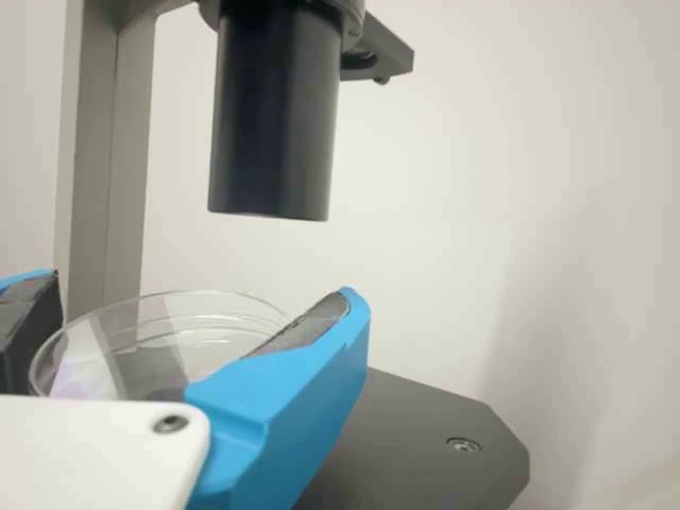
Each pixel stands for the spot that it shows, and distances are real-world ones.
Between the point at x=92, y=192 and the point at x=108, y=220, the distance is 0.7 inches.
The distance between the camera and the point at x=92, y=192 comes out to 9.9 inches.
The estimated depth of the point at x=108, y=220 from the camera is 10.3 inches.
